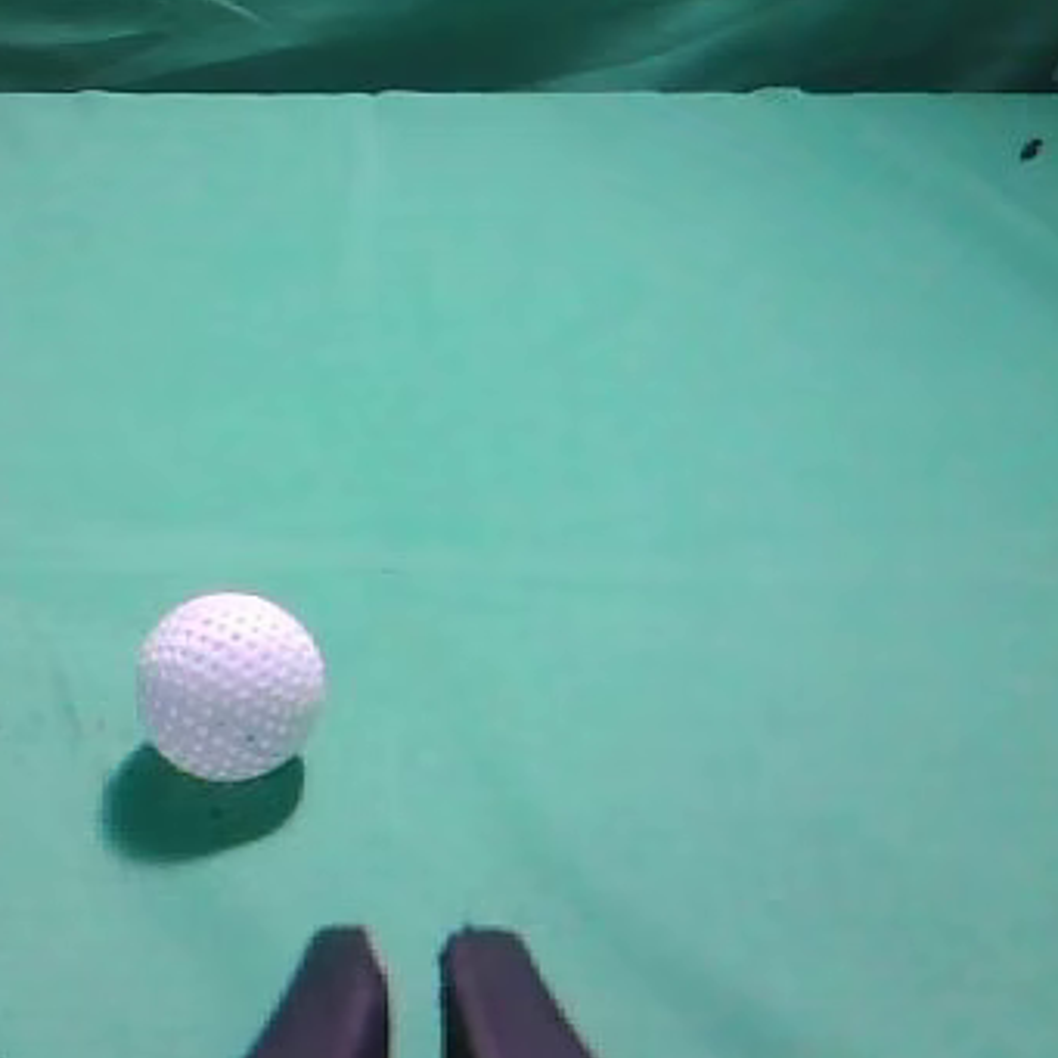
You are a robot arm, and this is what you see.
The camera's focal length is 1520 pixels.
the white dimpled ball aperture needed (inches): 1.6
